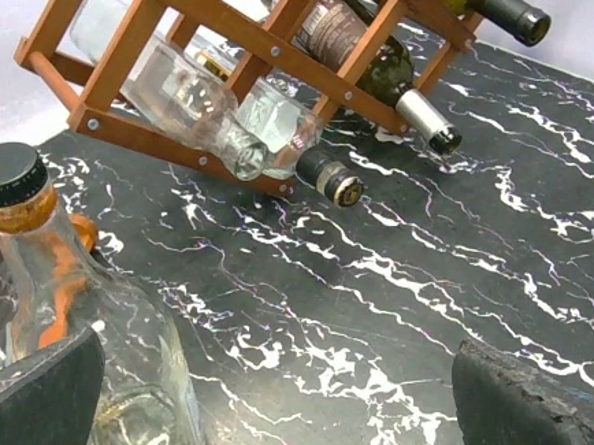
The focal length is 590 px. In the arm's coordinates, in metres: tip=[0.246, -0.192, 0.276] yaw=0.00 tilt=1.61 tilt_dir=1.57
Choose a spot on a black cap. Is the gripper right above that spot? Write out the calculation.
Black cap: pixel (4, 169)
Where the gripper would land: below the image
Offset right in the image ≈ -0.101 m
Offset up in the image ≈ 0.090 m
Image right, in the arm's axes = (cos(yaw), sin(yaw)) = (cos(0.00), sin(0.00)) = (1.000, 0.000)
Image up, in the arm's axes = (-sin(yaw), cos(yaw)) = (0.000, 1.000)
Move = offset right × image right + offset up × image up = -0.101 × (1.000, 0.000) + 0.090 × (0.000, 1.000) = (-0.101, 0.090) m
Goal = tip + move = (0.246, -0.192) + (-0.101, 0.090) = (0.145, -0.102) m
Distance to move = √((-0.101)² + 0.090²) = 0.135 m
Lined up (within 0.02 m)? 0.135 ≥ 0.02, so no
